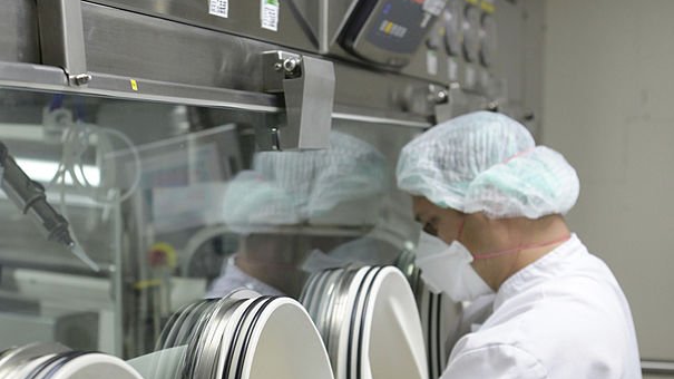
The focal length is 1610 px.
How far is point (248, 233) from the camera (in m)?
1.93
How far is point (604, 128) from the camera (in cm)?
214.5
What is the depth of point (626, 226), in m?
2.10
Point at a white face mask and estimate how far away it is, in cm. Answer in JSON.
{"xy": [448, 269], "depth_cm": 203.4}
